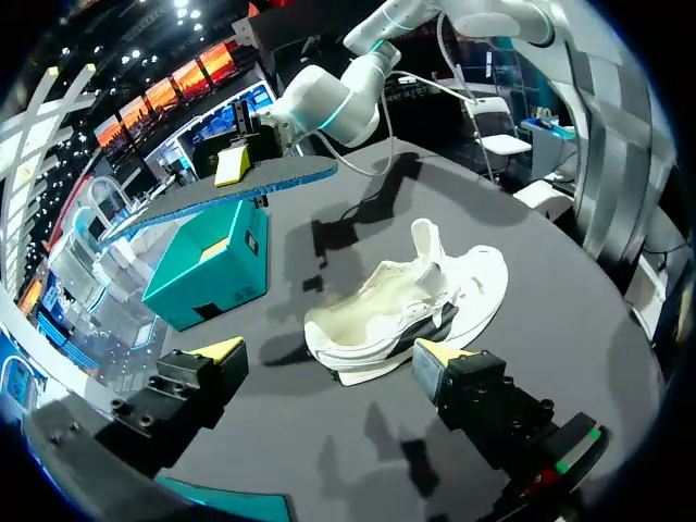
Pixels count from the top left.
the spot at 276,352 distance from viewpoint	0.360 m
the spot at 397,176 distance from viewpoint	0.643 m
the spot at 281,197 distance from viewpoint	0.833 m
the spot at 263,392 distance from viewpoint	0.310 m
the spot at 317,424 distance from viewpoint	0.253 m
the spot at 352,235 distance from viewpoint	0.513 m
